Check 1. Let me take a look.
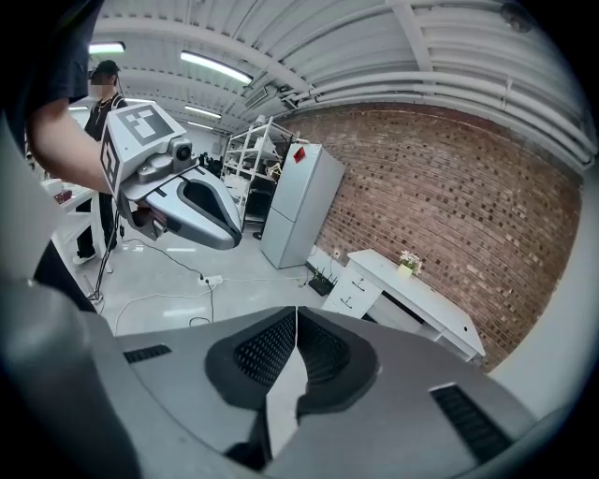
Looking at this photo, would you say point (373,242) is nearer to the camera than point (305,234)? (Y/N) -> Y
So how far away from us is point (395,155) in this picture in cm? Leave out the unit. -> 128
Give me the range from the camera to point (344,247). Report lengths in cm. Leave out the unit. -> 179
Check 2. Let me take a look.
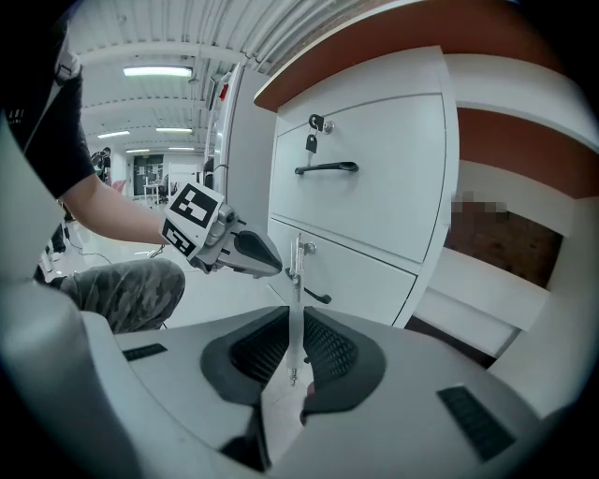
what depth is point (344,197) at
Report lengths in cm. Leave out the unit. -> 18
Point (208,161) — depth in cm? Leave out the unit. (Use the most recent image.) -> 169
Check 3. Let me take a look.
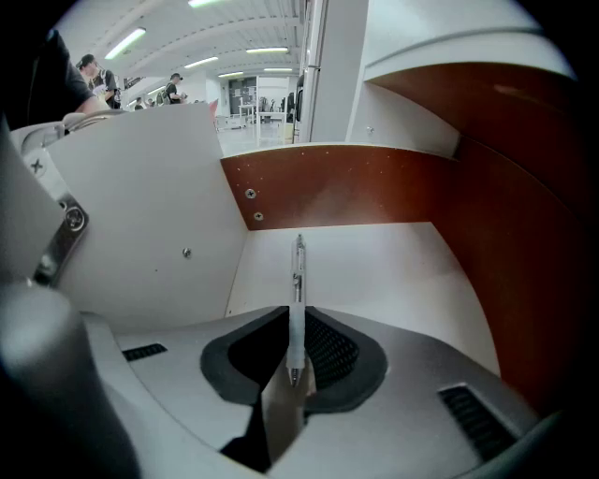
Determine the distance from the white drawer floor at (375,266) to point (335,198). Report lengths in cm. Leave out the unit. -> 8
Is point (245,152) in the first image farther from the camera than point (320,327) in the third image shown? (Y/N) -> Y
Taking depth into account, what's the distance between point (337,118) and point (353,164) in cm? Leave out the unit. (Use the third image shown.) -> 84
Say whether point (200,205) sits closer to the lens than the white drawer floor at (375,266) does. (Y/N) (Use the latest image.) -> Y
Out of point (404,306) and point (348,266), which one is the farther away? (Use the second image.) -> point (348,266)
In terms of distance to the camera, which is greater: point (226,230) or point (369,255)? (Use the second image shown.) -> point (226,230)
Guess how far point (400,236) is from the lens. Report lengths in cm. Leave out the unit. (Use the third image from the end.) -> 129
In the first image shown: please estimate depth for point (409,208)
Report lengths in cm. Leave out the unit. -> 122
